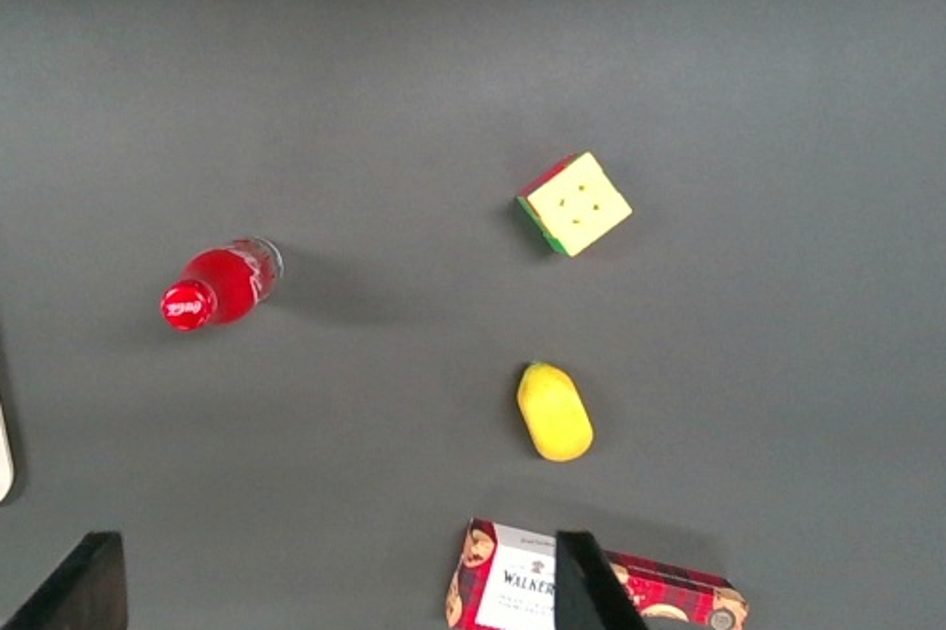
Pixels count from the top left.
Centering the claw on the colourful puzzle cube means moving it 150 millimeters right and 70 millimeters up.
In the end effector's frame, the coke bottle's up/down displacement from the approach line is 20 millimeters up.
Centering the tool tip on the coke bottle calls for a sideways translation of 90 millimeters left.
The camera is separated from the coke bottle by 465 millimeters.
